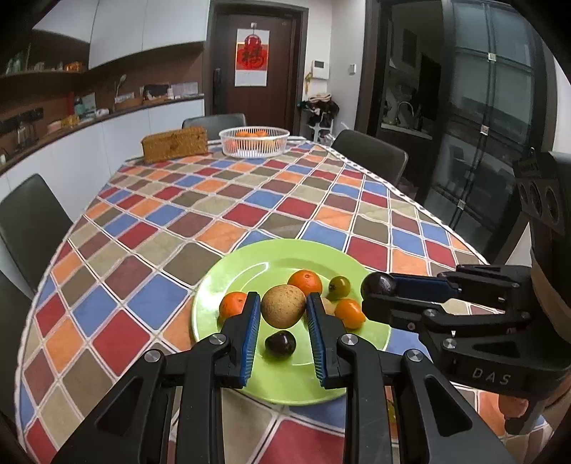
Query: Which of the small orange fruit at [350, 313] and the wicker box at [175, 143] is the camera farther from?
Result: The more distant is the wicker box.
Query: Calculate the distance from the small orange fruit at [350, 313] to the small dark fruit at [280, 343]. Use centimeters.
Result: I'd say 7.8 centimeters.
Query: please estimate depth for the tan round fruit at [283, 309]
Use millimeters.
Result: I'd say 116 millimeters.
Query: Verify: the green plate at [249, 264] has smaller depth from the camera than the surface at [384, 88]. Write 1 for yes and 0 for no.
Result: 1
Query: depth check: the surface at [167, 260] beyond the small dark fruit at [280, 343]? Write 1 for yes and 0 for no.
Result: 1
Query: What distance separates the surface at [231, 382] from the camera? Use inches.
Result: Approximately 2.5 inches.
